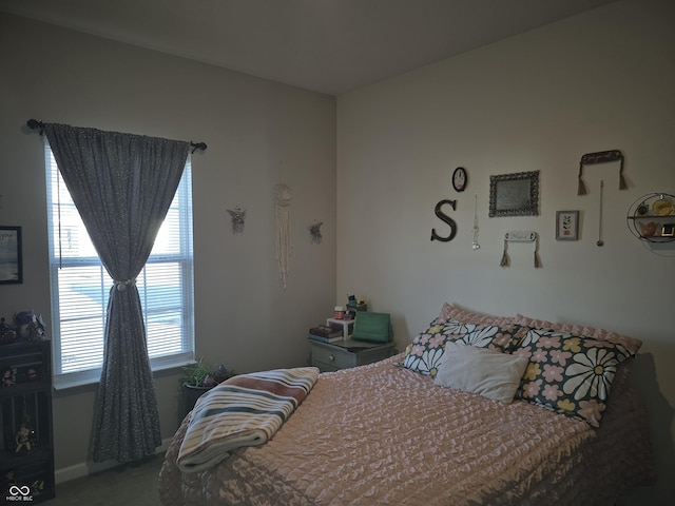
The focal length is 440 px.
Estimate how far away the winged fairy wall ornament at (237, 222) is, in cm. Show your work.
Edge pixels: (236, 206), (236, 234)
Physical size ≈ 21.3 cm
Size in pixels = 234 - 206 = 28 px
Distance = focal length × physical size / size in pixels = 440 × 21.3 / 28 = 334.7 cm
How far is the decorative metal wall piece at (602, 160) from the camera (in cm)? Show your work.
Edge pixels: (577, 186), (627, 186)
Physical size ≈ 27.9 cm
Size in pixels = 627 - 577 = 50 px
Distance = focal length × physical size / size in pixels = 440 × 27.9 / 50 = 245.5 cm
